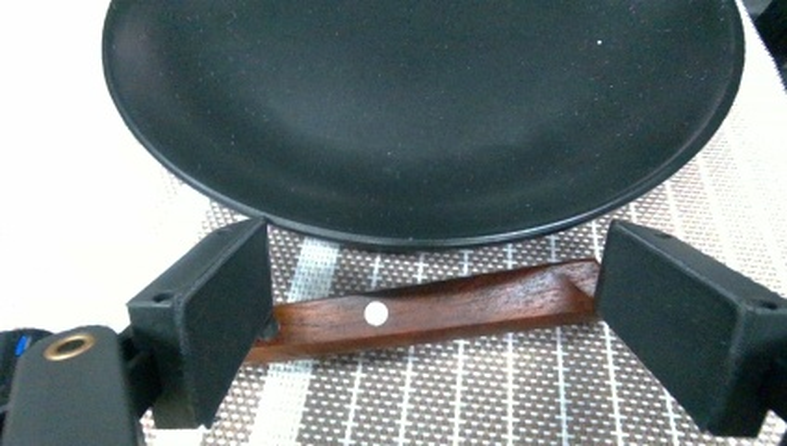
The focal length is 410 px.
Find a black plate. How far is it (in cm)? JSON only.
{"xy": [418, 112], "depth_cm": 13.6}
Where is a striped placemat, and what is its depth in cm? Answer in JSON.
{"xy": [520, 398], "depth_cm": 9.9}
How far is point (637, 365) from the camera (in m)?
0.102
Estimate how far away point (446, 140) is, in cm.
13.0
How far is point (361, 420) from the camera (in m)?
0.098
